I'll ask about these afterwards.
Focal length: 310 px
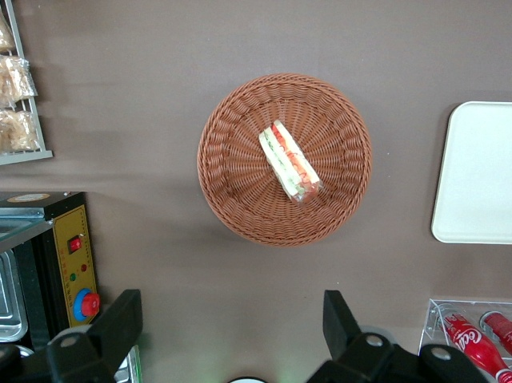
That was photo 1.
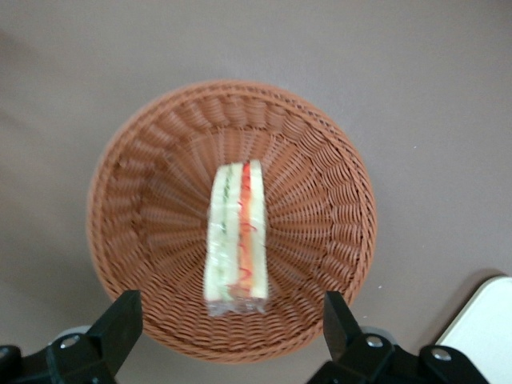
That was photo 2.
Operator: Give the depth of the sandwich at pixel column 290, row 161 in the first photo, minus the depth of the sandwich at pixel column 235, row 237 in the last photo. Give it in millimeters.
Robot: 213 mm
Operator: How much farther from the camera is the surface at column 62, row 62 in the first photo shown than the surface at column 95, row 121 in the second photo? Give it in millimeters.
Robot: 190 mm
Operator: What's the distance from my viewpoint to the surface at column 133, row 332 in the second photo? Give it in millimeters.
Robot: approximately 139 mm
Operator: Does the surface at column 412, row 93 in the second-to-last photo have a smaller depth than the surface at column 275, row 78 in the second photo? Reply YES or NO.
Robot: NO
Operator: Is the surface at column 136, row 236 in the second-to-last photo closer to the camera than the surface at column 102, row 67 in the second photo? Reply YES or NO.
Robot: NO
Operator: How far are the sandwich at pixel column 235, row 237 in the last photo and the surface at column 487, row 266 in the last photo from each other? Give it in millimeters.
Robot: approximately 320 mm
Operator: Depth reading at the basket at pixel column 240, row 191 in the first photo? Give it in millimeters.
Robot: approximately 576 mm
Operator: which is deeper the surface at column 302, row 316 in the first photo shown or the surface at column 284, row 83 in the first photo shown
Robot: the surface at column 302, row 316 in the first photo shown
